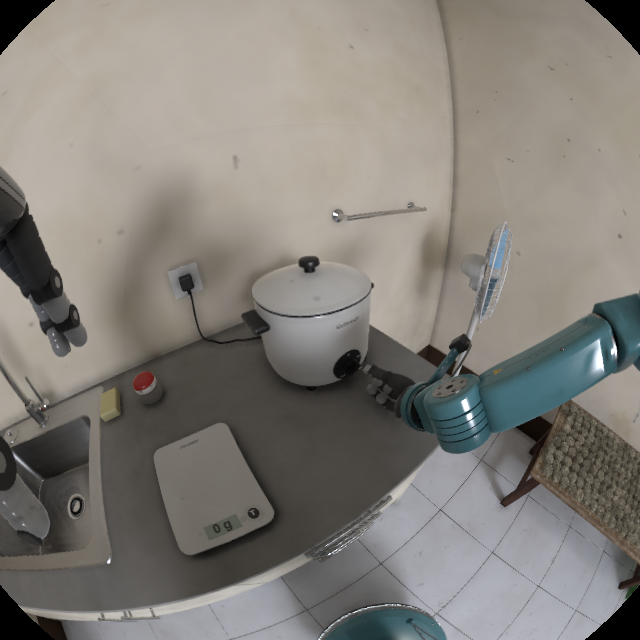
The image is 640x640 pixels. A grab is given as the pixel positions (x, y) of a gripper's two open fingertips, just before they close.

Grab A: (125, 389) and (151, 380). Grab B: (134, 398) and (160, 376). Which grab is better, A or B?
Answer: B

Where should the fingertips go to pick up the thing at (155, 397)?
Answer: [[135, 397], [160, 378]]

